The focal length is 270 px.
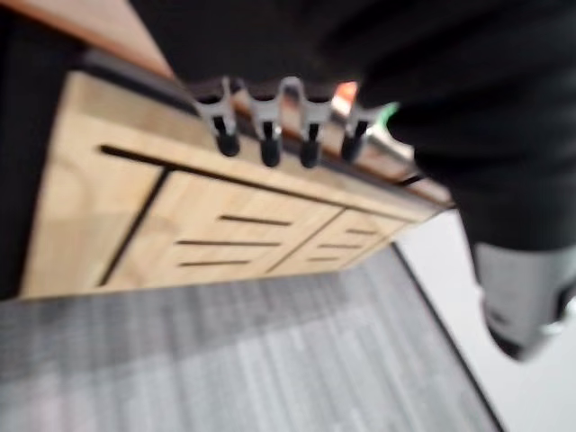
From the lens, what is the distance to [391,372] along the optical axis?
1225mm

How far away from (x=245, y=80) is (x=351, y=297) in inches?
52.03

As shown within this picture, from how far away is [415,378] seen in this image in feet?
4.396

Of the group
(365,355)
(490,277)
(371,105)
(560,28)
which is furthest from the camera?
(365,355)

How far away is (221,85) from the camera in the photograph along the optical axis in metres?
0.082

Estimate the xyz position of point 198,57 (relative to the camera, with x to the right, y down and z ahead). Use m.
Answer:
(-0.023, -0.040, 0.066)

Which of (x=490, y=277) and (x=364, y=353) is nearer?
(x=490, y=277)

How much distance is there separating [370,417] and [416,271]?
0.958m

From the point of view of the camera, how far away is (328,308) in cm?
114.9

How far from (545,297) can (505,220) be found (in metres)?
0.040

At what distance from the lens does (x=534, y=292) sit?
9.1 cm

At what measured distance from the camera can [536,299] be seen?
9.3 cm

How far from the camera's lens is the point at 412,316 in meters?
1.659

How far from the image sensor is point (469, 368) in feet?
4.845

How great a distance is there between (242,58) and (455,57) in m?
0.046

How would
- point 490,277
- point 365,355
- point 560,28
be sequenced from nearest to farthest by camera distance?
point 560,28 → point 490,277 → point 365,355

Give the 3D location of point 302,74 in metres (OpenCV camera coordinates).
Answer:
(0.002, -0.038, 0.069)

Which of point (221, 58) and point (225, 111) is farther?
point (225, 111)

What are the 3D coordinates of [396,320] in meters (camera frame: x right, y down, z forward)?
(0.551, 0.528, 1.492)

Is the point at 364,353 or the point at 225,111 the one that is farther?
the point at 364,353

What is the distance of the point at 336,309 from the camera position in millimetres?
1177

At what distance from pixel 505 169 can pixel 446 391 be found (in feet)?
6.143

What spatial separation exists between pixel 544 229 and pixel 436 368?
1820mm
